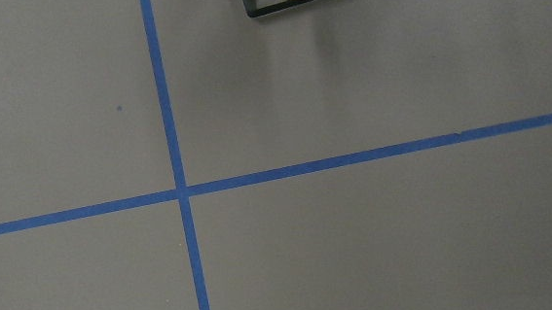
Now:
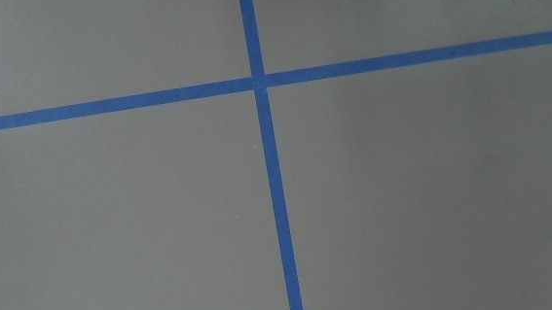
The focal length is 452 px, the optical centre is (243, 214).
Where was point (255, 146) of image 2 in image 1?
[180, 243]
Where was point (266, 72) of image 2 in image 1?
[187, 185]
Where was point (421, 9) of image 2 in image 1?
[311, 128]
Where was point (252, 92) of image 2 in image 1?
[177, 201]
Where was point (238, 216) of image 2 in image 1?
[168, 299]
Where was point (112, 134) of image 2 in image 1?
[66, 237]
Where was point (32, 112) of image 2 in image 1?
[3, 221]
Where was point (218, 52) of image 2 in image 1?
[148, 169]
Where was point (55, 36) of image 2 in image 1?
[19, 161]
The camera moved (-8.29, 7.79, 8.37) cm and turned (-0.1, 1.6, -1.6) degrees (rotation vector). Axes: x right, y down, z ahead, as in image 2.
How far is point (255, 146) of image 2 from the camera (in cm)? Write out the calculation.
Same point in image 1: (180, 243)
Lens distortion: small
With the camera's turn undone = (180, 243) rotated by (0.1, -1.6, 1.6) degrees = (166, 240)
Shift in y = 240 − 146 = 94 px
Pixels from centre = 240 − 214 = 26 px
Depth = (focal length × move down − pixels from centre × move ahead) ÷ shift = (452 × 7.79 − 26 × 8.37) ÷ 94 = (3521.08 − 217.62) ÷ 94 = 3303.46 ÷ 94 = 35.1 cm
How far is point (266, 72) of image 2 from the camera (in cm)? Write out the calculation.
Same point in image 1: (187, 185)
Lens distortion: small
With the camera's turn undone = (187, 185) rotated by (0.1, -1.6, 1.6) degrees = (175, 182)
Shift in y = 182 − 72 = 110 px
Pixels from centre = 182 − 214 = -32 px
Depth = (focal length × move down − pixels from centre × move ahead) ÷ shift = (452 × 7.79 − (-32) × 8.37) ÷ 110 = (3521.08 − (-267.84)) ÷ 110 = 3788.92 ÷ 110 = 34.4 cm
